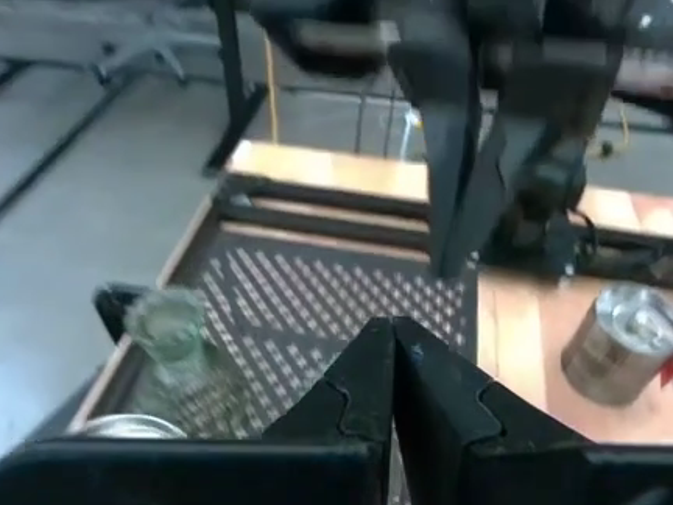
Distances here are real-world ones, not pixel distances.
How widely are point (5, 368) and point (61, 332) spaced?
0.165m

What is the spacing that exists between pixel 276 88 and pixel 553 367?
2340 mm

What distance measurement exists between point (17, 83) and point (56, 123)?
0.507 m

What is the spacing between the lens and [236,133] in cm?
224.9

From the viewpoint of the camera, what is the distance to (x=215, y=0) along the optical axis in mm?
1900

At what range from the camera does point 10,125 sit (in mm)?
2266

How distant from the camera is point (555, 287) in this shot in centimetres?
56.9

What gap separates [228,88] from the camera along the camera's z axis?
7.114 feet

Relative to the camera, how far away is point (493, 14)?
0.520 feet

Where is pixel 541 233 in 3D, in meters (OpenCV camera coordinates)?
(0.230, -0.022, 0.564)

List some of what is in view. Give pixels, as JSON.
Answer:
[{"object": "glass holder", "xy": [170, 332]}]

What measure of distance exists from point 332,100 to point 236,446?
2.571 m

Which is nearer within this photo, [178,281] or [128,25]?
[178,281]

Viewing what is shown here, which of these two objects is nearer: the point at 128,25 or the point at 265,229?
the point at 265,229

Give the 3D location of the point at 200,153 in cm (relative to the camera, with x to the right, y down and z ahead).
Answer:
(-58.0, -42.2, 215.0)

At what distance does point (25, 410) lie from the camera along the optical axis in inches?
51.86

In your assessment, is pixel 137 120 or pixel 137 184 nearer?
pixel 137 184

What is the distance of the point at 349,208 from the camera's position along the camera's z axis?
0.649 m
